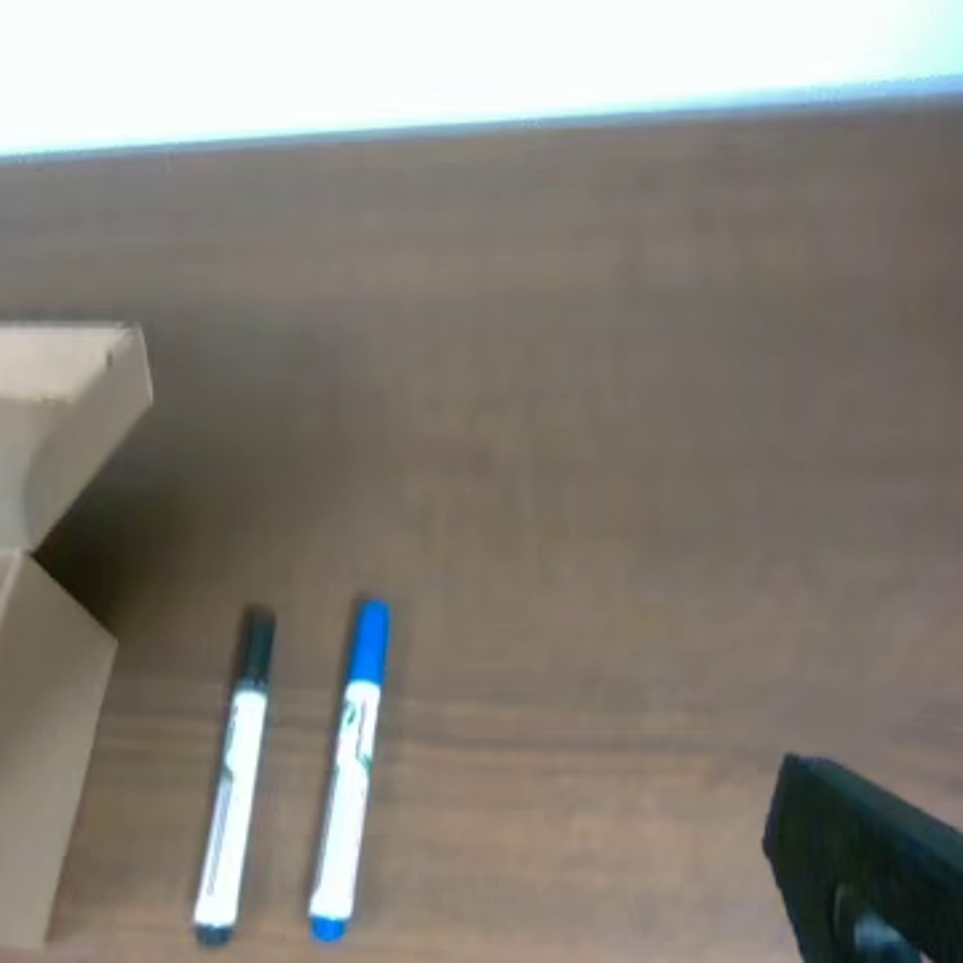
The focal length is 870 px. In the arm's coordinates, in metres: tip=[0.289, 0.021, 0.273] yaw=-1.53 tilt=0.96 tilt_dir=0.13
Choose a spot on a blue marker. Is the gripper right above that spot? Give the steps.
Blue marker: at (351, 777)
Going straight down, the gripper lands at: (455, 931)
Offset right in the picture: about -0.041 m
Offset up in the picture: about 0.058 m
Picture right, in the arm's axes = (cos(yaw), sin(yaw)) = (cos(-1.53), sin(-1.53)) = (0.041, -0.999)
Picture up, in the arm's axes = (-sin(yaw), cos(yaw)) = (0.999, 0.041)
Move = offset right * picture right + offset up * picture up = -0.041 * (0.041, -0.999) + 0.058 * (0.999, 0.041) = (0.056, 0.043) m
New position = tip + move = (0.289, 0.021) + (0.056, 0.043) = (0.345, 0.064) m
Distance to move = sqrt(0.056^2 + 0.043^2) = 0.071 m
Lined up (within 0.02 m)? 0.071 >= 0.02, so no
